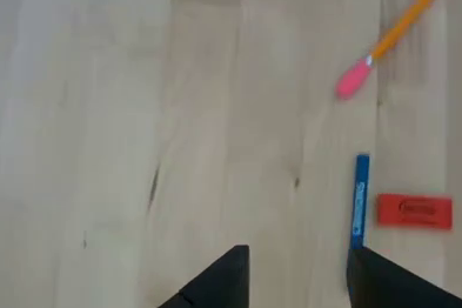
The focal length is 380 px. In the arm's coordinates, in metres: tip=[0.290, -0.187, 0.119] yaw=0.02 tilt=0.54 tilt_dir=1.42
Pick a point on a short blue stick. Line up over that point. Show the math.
Short blue stick: pixel (360, 202)
Going straight down, the gripper lands at: (259, 268)
Error right in the image ~ 0.063 m
Error up in the image ~ 0.040 m
Image right, in the arm's axes = (cos(yaw), sin(yaw)) = (cos(0.02), sin(0.02)) = (1.000, 0.020)
Image up, in the arm's axes = (-sin(yaw), cos(yaw)) = (-0.020, 1.000)
Move = error right * image right + error up * image up = 0.063 * (1.000, 0.020) + 0.040 * (-0.020, 1.000) = (0.062, 0.041) m
New position = tip + move = (0.290, -0.187) + (0.062, 0.041) = (0.352, -0.146) m
Length of the move = sqrt(0.062**2 + 0.041**2) = 0.074 m
Lined up before moving (within 0.02 m)? 0.074 >= 0.02, so no
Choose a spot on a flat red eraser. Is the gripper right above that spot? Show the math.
Flat red eraser: pixel (414, 212)
Going straight down, the gripper lands at: (259, 268)
Error right in the image ~ 0.096 m
Error up in the image ~ 0.034 m
Image right, in the arm's axes = (cos(yaw), sin(yaw)) = (cos(0.02), sin(0.02)) = (1.000, 0.020)
Image up, in the arm's axes = (-sin(yaw), cos(yaw)) = (-0.020, 1.000)
Move = error right * image right + error up * image up = 0.096 * (1.000, 0.020) + 0.034 * (-0.020, 1.000) = (0.095, 0.036) m
New position = tip + move = (0.290, -0.187) + (0.095, 0.036) = (0.385, -0.151) m
Length of the move = sqrt(0.095**2 + 0.036**2) = 0.102 m
Lined up (within 0.02 m)? 0.102 >= 0.02, so no
